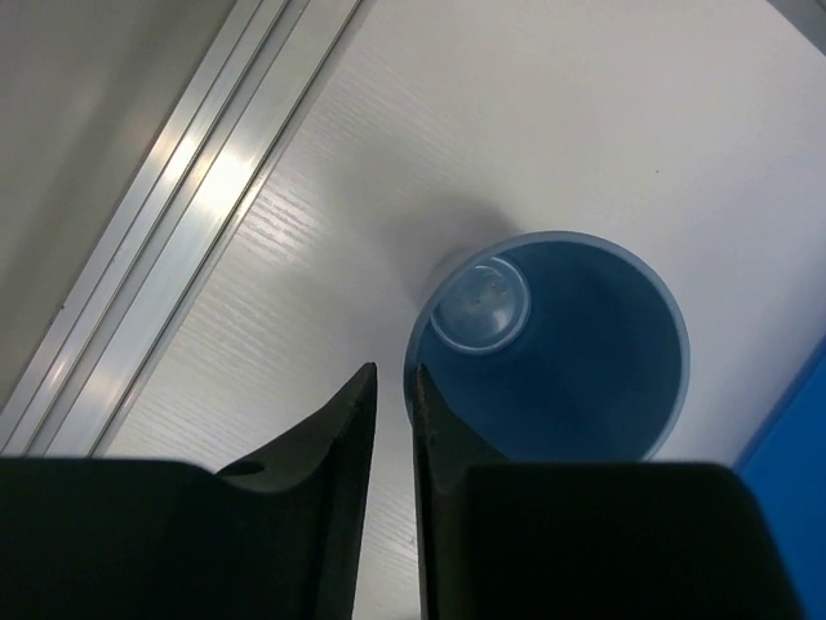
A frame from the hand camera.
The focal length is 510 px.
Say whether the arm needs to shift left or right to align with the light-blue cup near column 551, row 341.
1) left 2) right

2

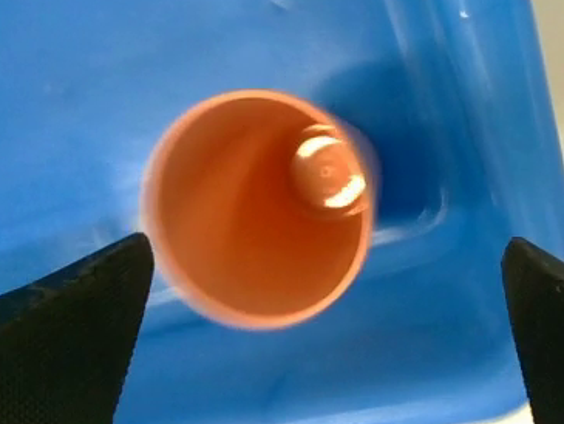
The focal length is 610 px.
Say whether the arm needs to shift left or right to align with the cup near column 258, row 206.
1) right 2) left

2

